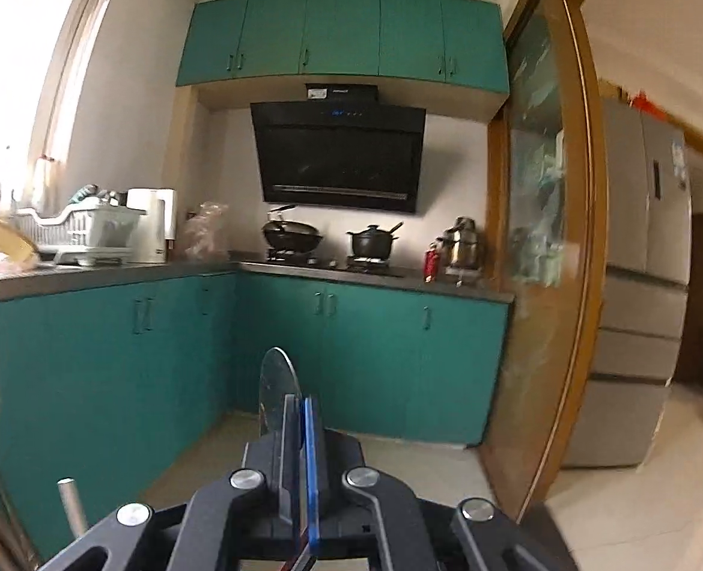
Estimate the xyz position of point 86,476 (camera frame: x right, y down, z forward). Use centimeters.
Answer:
(-68.8, 50.0, 69.7)

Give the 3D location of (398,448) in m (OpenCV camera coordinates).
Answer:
(0.242, 0.778, 1.666)

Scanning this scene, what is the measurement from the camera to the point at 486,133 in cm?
208.2

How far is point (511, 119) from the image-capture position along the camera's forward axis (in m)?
1.755

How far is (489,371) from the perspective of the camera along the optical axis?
1.657m

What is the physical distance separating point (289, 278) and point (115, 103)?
3.922 ft

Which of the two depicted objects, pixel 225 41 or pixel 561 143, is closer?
pixel 561 143

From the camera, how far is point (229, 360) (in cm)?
169.3

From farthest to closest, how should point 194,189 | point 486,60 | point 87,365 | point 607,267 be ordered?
point 194,189 > point 486,60 > point 607,267 > point 87,365

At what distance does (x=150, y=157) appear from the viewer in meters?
1.660

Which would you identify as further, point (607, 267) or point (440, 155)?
point (440, 155)

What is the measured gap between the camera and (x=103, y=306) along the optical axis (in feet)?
2.609

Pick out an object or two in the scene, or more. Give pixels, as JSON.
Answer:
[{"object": "spoon bowl", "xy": [277, 388]}]

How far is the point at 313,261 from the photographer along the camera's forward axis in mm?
1935

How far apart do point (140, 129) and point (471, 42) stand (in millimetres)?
1773

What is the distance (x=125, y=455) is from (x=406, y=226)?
1827 millimetres

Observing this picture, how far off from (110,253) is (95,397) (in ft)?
1.376

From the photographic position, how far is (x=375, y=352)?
1688 millimetres
